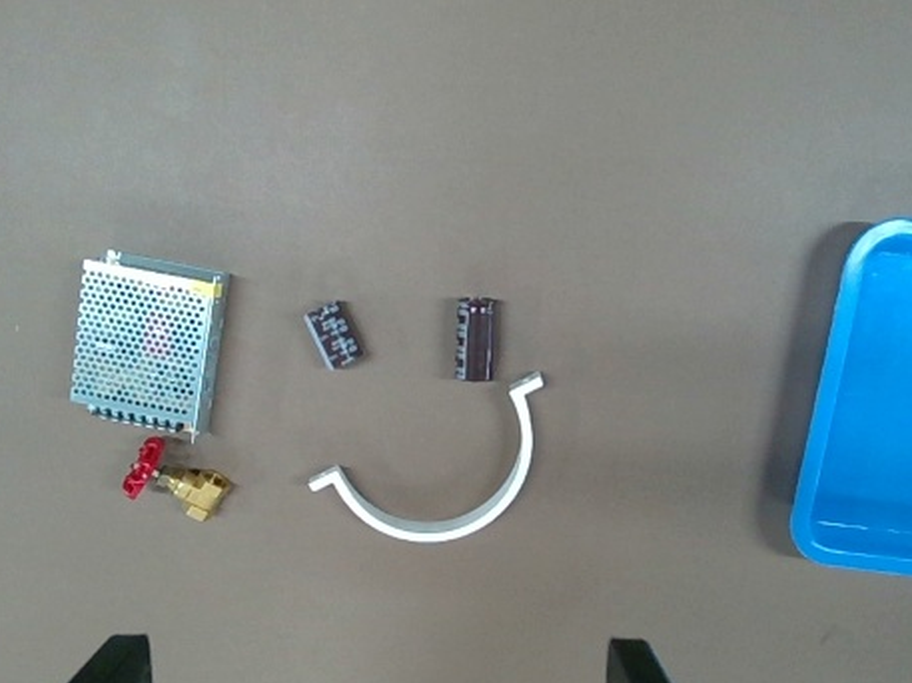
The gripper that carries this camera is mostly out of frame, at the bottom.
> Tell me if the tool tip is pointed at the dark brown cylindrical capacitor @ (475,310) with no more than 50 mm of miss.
No.
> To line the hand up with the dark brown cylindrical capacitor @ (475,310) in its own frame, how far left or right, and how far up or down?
Right by 46 mm and up by 83 mm.
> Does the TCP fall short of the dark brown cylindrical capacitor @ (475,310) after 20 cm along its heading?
Yes.
